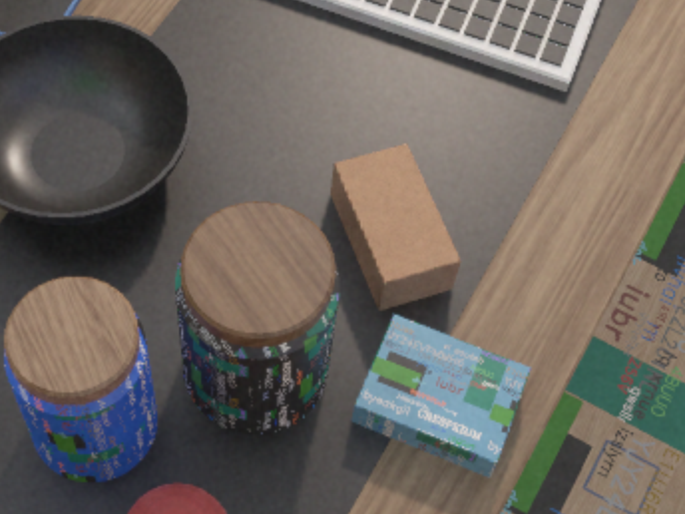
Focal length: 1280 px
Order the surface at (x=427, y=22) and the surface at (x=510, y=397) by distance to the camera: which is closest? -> the surface at (x=510, y=397)
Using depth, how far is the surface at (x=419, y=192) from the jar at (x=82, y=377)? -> 0.271 m
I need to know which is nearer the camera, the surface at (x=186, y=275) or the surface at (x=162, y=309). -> the surface at (x=186, y=275)
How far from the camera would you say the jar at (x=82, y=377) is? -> 0.647 m
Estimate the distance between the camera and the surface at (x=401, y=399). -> 0.766 m
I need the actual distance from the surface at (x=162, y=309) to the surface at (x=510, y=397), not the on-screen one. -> 0.224 m
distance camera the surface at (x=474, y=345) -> 0.817 m
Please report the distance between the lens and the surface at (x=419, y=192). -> 0.821 m
